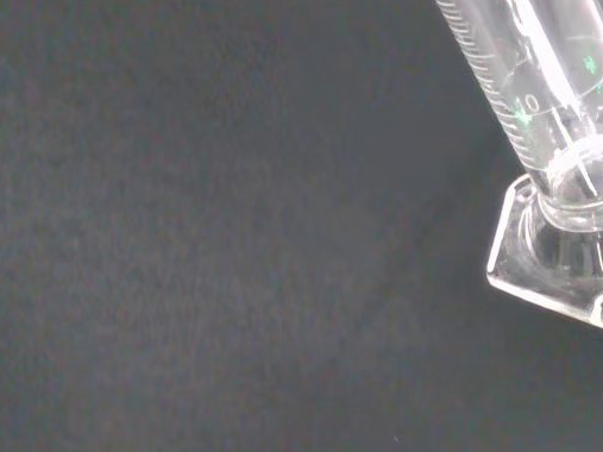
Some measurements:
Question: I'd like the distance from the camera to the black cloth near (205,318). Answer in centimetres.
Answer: 32.8 cm

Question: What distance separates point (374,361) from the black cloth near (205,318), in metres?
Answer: 0.092 m

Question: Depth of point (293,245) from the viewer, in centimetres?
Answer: 33.0 cm

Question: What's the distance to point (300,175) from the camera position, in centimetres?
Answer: 31.9 cm

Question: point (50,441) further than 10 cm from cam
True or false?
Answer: True

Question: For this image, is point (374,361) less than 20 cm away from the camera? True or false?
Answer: False

